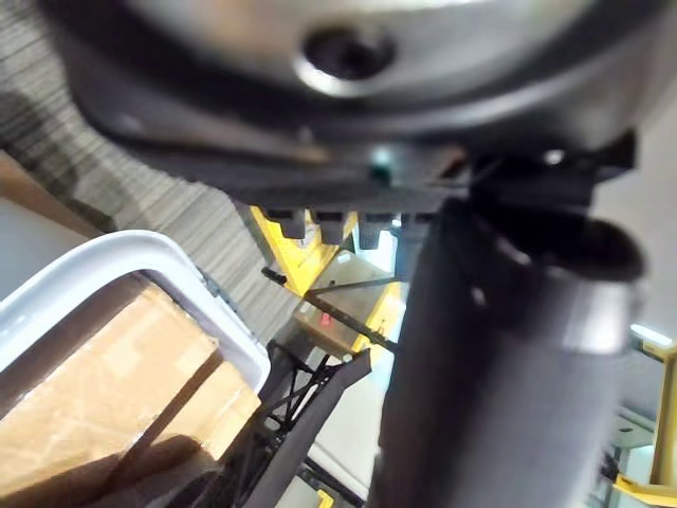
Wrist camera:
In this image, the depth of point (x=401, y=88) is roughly 41mm.
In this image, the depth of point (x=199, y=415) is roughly 345mm.
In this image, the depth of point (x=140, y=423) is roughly 268mm.
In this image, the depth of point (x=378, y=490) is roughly 66mm.
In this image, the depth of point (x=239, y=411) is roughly 428mm.
